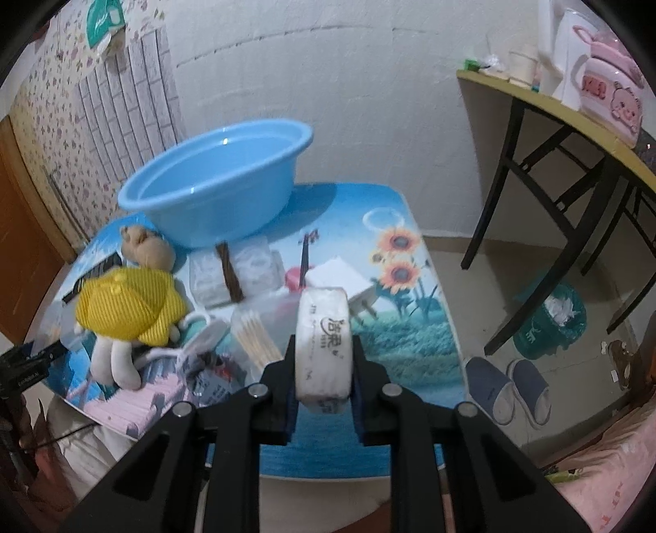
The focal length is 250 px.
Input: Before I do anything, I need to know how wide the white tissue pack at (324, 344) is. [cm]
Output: Looks like 2.3 centimeters.
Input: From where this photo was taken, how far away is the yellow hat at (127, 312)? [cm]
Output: I'd estimate 15.5 centimeters.
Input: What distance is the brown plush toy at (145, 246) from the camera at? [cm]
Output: Looks like 22.3 centimeters.
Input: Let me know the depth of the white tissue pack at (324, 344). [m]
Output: 0.097 meters or so.
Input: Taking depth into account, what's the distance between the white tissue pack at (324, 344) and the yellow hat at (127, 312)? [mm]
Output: Just about 170 millimeters.
